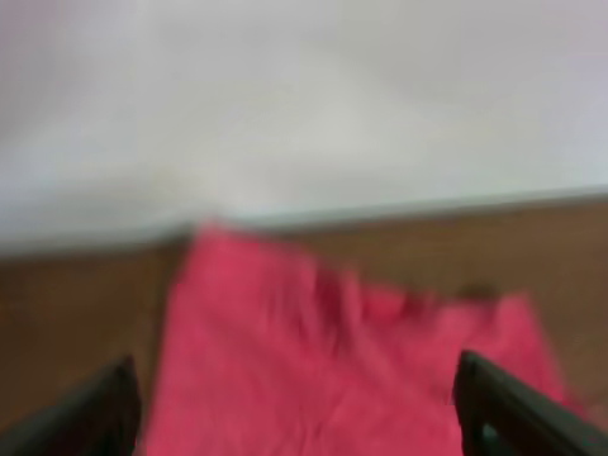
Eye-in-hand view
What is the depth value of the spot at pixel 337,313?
The distance from the camera to the spot at pixel 337,313 is 0.192 metres.
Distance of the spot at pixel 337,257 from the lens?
The z-distance from the camera to the spot at pixel 337,257 is 0.216 metres.
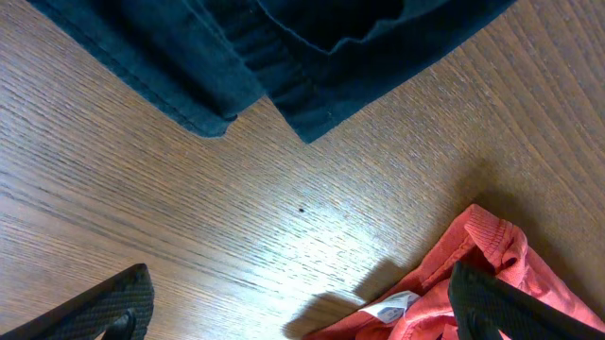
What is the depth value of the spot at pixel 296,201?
The distance from the camera to the spot at pixel 296,201 is 0.159 metres.
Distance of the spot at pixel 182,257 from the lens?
The z-distance from the camera to the spot at pixel 182,257 is 0.167 metres.
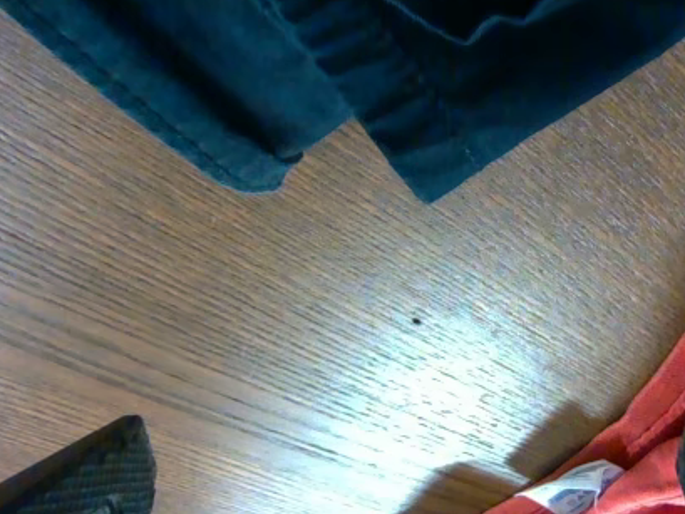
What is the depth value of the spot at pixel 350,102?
The distance from the camera to the spot at pixel 350,102 is 0.085 metres.
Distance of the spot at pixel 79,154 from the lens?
The z-distance from the camera to the spot at pixel 79,154 is 0.135 metres.
